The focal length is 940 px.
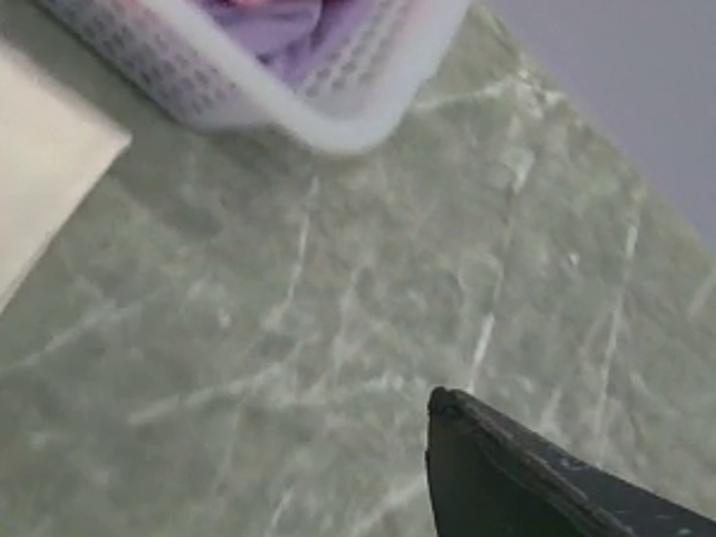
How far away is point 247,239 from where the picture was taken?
43.6 centimetres

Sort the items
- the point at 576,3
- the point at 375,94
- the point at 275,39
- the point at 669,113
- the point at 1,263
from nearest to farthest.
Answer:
the point at 1,263
the point at 375,94
the point at 275,39
the point at 576,3
the point at 669,113

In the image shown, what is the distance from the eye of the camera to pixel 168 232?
41.0 centimetres

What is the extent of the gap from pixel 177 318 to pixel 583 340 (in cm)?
27.1

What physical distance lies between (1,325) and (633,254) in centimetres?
41.4

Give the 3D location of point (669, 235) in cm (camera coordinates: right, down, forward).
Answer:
(20.0, -2.1, 65.3)

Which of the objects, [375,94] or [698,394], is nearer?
[375,94]

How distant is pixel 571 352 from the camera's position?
1.863ft

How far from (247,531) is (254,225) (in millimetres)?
140

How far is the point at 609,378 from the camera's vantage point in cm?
58.5

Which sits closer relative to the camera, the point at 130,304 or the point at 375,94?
the point at 375,94

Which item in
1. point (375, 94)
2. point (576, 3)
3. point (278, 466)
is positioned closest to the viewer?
point (375, 94)

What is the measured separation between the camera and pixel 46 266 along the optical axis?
369 millimetres

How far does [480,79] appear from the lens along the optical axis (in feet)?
1.855

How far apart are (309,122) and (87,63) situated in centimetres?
12.3

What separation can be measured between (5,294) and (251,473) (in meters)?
0.138

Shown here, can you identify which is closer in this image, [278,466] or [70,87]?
[70,87]

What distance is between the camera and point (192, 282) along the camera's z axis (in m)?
0.413

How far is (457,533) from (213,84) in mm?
259

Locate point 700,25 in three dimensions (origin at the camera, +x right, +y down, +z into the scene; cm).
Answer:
(18.5, -13.4, 55.5)

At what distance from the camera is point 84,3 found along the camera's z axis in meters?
0.354

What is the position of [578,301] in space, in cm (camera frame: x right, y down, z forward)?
(12.7, 2.0, 58.2)

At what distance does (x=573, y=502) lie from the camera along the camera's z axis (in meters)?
0.100
